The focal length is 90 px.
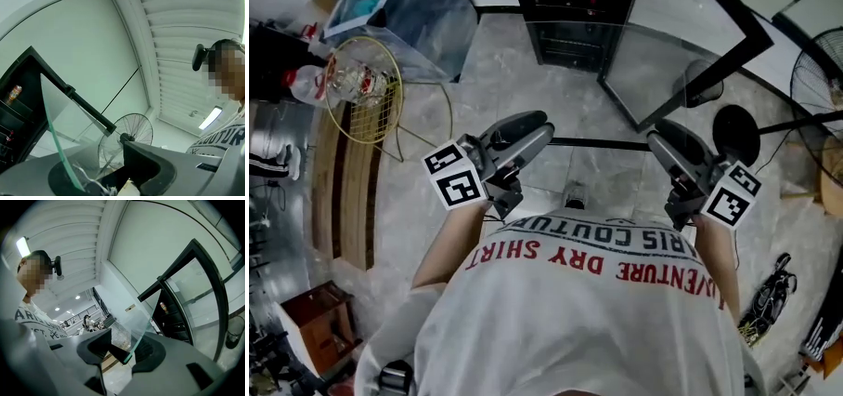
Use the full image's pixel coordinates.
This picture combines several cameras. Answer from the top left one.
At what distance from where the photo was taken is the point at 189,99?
2.103 m

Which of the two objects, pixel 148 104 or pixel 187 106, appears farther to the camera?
pixel 148 104

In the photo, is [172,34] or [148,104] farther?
[148,104]

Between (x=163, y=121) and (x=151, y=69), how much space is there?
2.505 metres

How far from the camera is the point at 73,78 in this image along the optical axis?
94.5 cm

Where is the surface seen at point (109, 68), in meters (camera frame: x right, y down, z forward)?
(-0.203, -0.470, 1.334)

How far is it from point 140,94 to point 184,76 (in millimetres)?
1165

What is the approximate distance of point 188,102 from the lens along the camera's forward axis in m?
2.187

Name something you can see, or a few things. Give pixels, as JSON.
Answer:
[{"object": "drink can", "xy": [15, 93]}]

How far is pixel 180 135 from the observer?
298.7 centimetres

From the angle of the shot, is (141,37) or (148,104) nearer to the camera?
(141,37)

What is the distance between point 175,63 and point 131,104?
1.372 meters

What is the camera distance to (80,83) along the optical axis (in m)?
1.026

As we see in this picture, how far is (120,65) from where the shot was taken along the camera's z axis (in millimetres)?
1500

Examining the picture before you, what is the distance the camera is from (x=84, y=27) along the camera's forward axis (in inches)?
33.69

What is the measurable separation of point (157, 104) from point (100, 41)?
105.97 inches

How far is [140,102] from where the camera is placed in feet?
8.114

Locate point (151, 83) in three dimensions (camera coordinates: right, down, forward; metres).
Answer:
(0.768, -0.383, 2.289)
